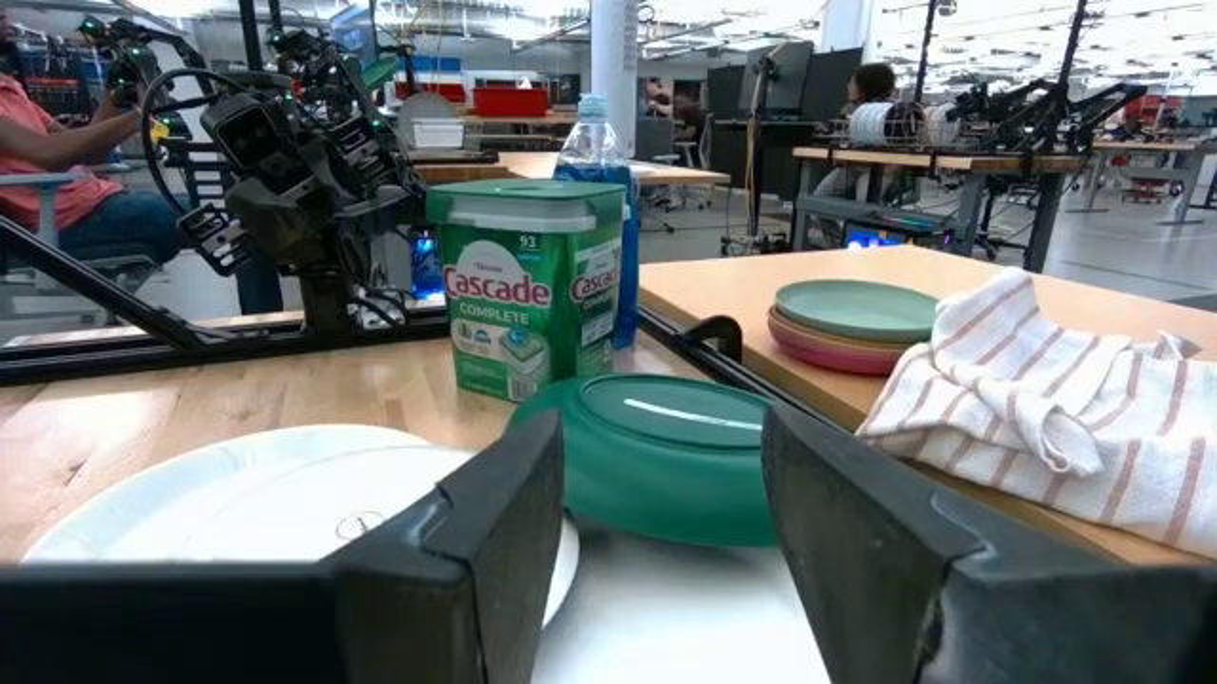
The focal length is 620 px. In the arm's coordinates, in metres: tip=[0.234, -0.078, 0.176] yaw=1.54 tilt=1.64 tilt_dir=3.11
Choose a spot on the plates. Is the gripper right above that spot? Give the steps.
Plates: at (658, 449)
Going straight down, the gripper lands: below the image
Offset right in the image ~ 0.024 m
Offset up in the image ~ 0.233 m
Image right, in the arm's axes = (cos(yaw), sin(yaw)) = (cos(1.54), sin(1.54)) = (0.031, 1.000)
Image up, in the arm's axes = (-sin(yaw), cos(yaw)) = (-1.000, 0.031)
Move = offset right * image right + offset up * image up = 0.024 * (0.031, 1.000) + 0.233 * (-1.000, 0.031) = (-0.232, 0.031) m
Goal = tip + move = (0.234, -0.078) + (-0.232, 0.031) = (0.002, -0.047) m
Length of the move = sqrt((-0.232)**2 + 0.031**2) = 0.234 m
Lined up (within 0.02 m)? 0.234 >= 0.02, so no
